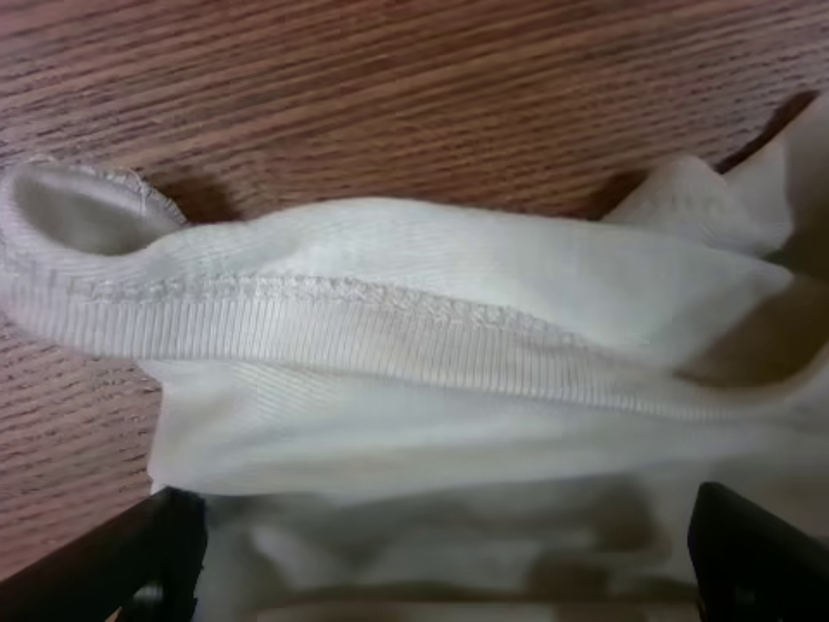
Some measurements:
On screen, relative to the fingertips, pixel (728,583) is lower.
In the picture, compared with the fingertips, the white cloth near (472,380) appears higher.
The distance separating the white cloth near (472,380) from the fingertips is 2.3 centimeters.
